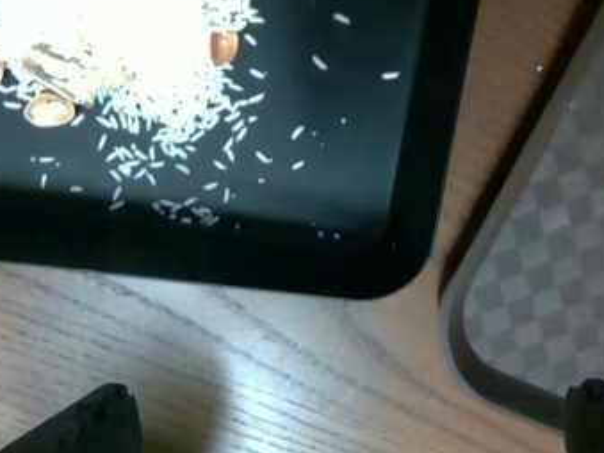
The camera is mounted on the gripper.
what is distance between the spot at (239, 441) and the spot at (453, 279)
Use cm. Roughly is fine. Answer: 13 cm
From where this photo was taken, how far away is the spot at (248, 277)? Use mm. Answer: 222 mm
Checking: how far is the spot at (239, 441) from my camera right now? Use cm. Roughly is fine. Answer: 28 cm
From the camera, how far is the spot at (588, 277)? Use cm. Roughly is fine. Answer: 26 cm
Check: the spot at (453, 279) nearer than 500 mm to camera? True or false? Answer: True
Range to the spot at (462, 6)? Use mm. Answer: 204 mm
